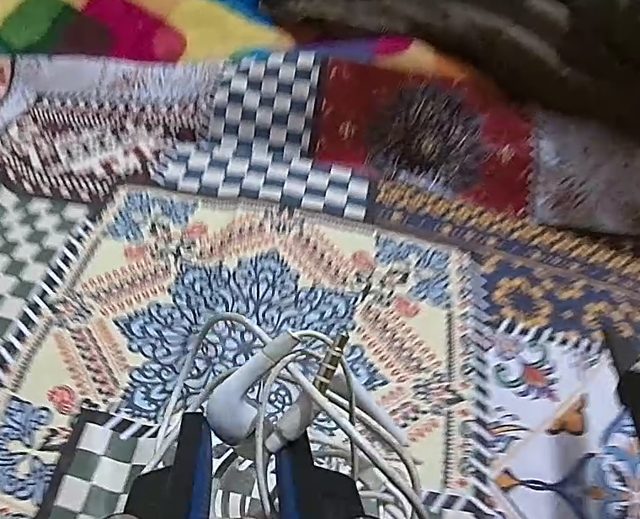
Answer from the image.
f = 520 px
<question>I'm checking: the surface at (141, 271) further than 8 inches from the camera? Answer yes or no.</question>
<answer>yes</answer>
<question>Range to the surface at (131, 517)?</question>
<answer>2.9 inches</answer>
<question>closer to camera: the surface at (591, 289) or the surface at (636, 247)?</question>
<answer>the surface at (591, 289)</answer>
<question>The surface at (360, 60) is how far from the camera?</question>
<answer>17.2 inches</answer>
<question>Could you check which is nearer to the camera, the surface at (45, 484) or the surface at (563, 5)?</question>
<answer>the surface at (45, 484)</answer>
